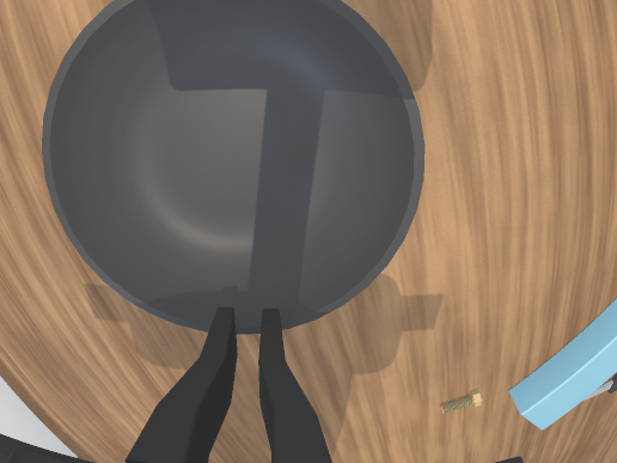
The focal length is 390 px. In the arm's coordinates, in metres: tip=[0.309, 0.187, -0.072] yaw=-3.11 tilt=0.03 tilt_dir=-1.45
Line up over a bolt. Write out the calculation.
Bolt: pixel (463, 402)
Where the gripper would land: (249, 332)
Offset right in the picture: about 0.107 m
Offset up in the picture: about -0.077 m
Picture right, in the arm's axes = (cos(yaw), sin(yaw)) = (cos(-3.11), sin(-3.11)) = (-1.000, -0.032)
Picture up, in the arm's axes = (-sin(yaw), cos(yaw)) = (0.032, -1.000)
Move = offset right * picture right + offset up * picture up = 0.107 * (-1.000, -0.032) + (-0.077) * (0.032, -1.000) = (-0.109, 0.074) m
Goal = tip + move = (0.309, 0.187) + (-0.109, 0.074) = (0.200, 0.261) m
Length of the move = sqrt((-0.109)^2 + 0.074^2) = 0.132 m
Already lined up (within 0.02 m)? 0.132 >= 0.02, so no
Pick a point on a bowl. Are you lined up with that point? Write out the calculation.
Bowl: pixel (233, 147)
Where the gripper would land: (249, 332)
Offset right in the picture: about -0.005 m
Offset up in the picture: about 0.054 m
Picture right, in the arm's axes = (cos(yaw), sin(yaw)) = (cos(-3.11), sin(-3.11)) = (-1.000, -0.032)
Picture up, in the arm's axes = (-sin(yaw), cos(yaw)) = (0.032, -1.000)
Move = offset right * picture right + offset up * picture up = -0.005 * (-1.000, -0.032) + 0.054 * (0.032, -1.000) = (0.007, -0.054) m
Goal = tip + move = (0.309, 0.187) + (0.007, -0.054) = (0.316, 0.133) m
Length of the move = sqrt(0.007^2 + (-0.054)^2) = 0.054 m
Lined up (within 0.02 m)? 0.054 >= 0.02, so no
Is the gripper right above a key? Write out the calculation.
Key: pixel (616, 382)
Where the gripper would land: (249, 332)
Offset right in the picture: about 0.244 m
Offset up in the picture: about -0.100 m
Picture right, in the arm's axes = (cos(yaw), sin(yaw)) = (cos(-3.11), sin(-3.11)) = (-1.000, -0.032)
Picture up, in the arm's axes = (-sin(yaw), cos(yaw)) = (0.032, -1.000)
Move = offset right * picture right + offset up * picture up = 0.244 * (-1.000, -0.032) + (-0.100) * (0.032, -1.000) = (-0.247, 0.092) m
Goal = tip + move = (0.309, 0.187) + (-0.247, 0.092) = (0.062, 0.279) m
Length of the move = sqrt((-0.247)^2 + 0.092^2) = 0.264 m
Lined up (within 0.02 m)? 0.264 >= 0.02, so no
